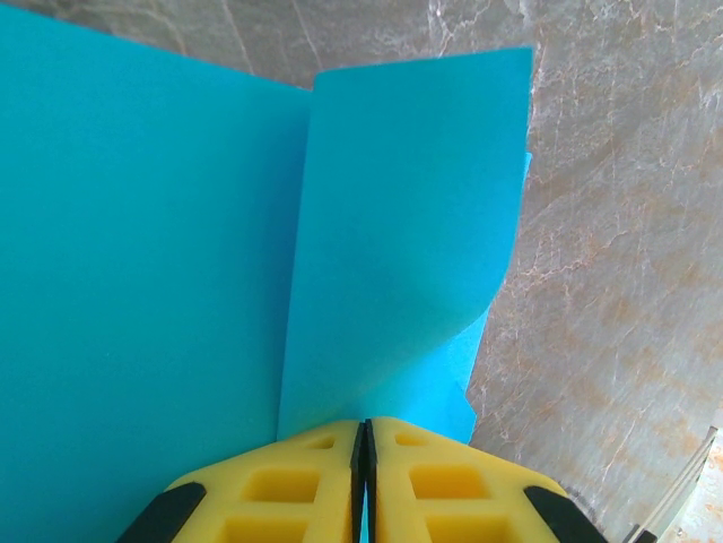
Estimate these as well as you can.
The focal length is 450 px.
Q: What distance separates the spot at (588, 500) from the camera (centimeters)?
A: Its depth is about 23.8 cm.
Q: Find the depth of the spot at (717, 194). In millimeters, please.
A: I'd estimate 218 mm.
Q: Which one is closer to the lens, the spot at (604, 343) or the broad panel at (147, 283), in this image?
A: I'd say the broad panel at (147, 283).
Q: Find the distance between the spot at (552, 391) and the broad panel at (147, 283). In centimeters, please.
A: Estimated: 14.5 cm.
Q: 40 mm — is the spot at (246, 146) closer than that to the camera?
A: No.
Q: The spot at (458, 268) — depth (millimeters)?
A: Looks like 78 mm.
